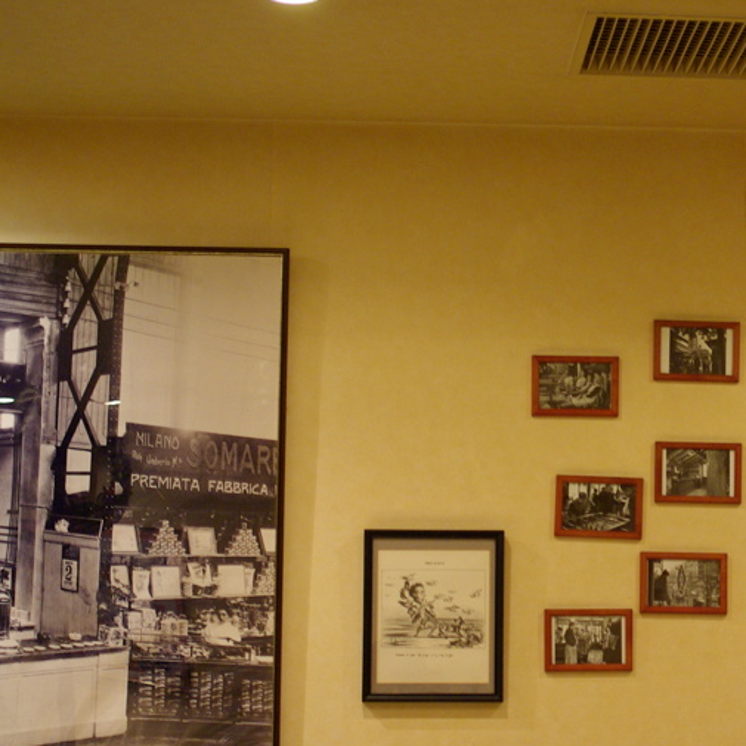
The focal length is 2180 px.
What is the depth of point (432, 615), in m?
4.28
